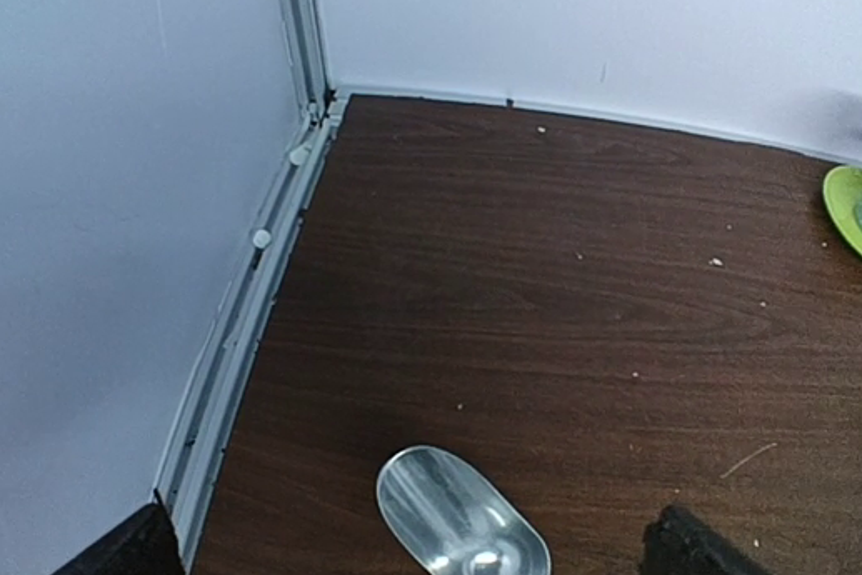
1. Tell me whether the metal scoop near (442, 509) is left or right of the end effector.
right
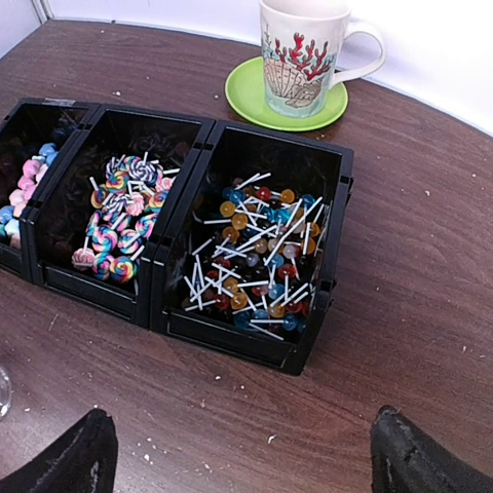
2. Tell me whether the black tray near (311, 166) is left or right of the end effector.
right
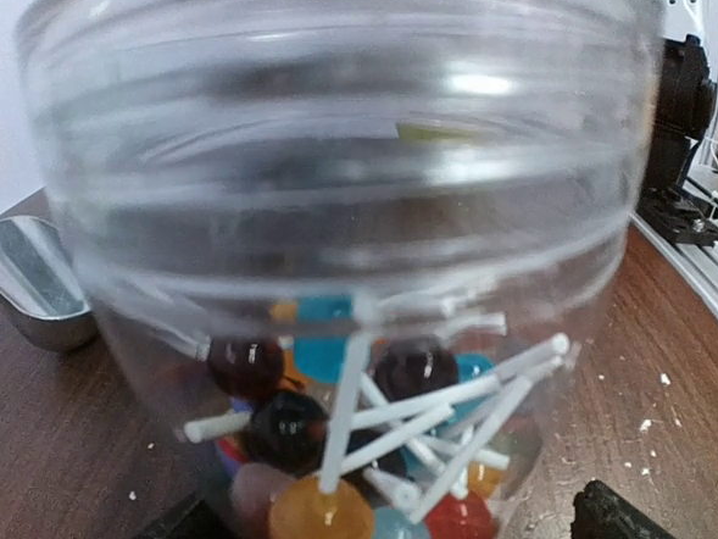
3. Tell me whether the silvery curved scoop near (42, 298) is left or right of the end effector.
left
